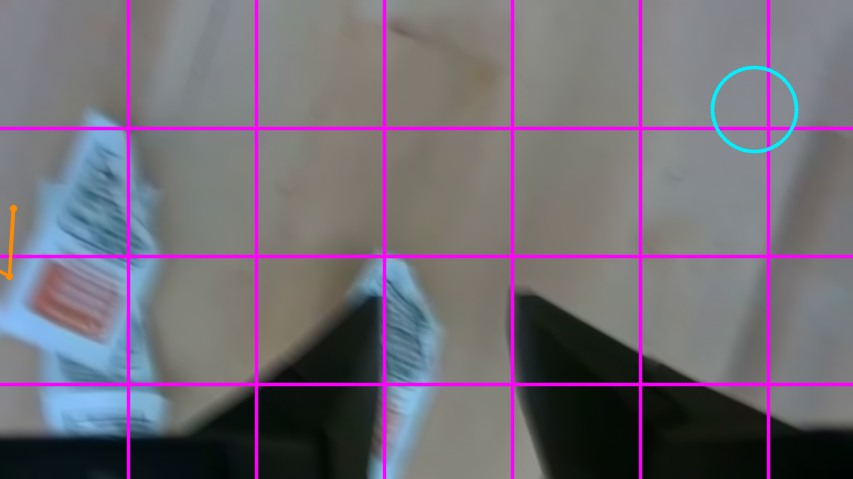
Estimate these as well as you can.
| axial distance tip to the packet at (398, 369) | 3.0 cm |
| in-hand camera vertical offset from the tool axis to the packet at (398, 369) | down 3.2 cm |
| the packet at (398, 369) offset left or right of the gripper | left 1.3 cm |
